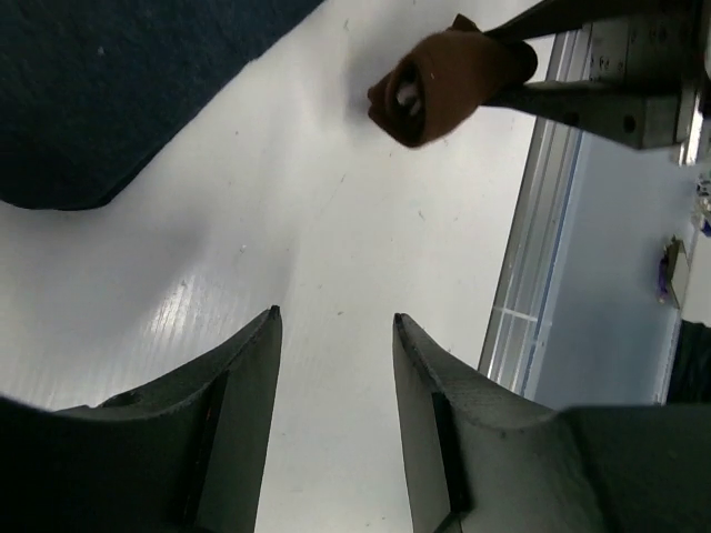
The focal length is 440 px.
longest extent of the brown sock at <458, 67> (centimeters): 7.0
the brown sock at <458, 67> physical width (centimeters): 4.0
